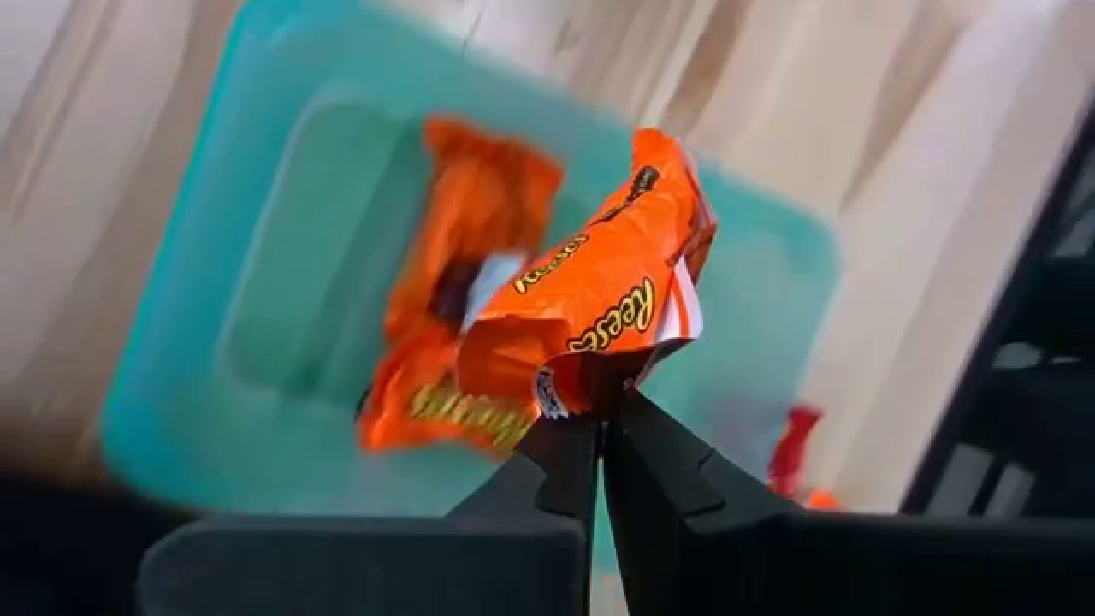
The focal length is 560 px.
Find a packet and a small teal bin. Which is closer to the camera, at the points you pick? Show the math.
Packet: at (594, 313), depth ~ 8.7 cm
Small teal bin: at (257, 343), depth ~ 19.0 cm
Depths: 8.7 < 19.0
Closer to the camera: packet
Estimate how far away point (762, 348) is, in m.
0.261
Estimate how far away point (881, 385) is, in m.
0.289
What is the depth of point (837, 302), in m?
0.272
